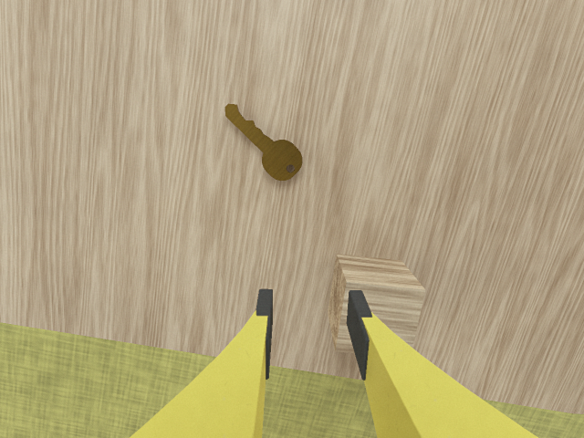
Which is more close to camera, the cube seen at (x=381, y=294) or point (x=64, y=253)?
cube seen at (x=381, y=294)

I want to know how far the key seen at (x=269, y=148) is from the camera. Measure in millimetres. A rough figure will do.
170

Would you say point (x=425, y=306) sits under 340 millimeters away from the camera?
Yes.

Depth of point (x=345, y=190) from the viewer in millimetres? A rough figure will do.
179

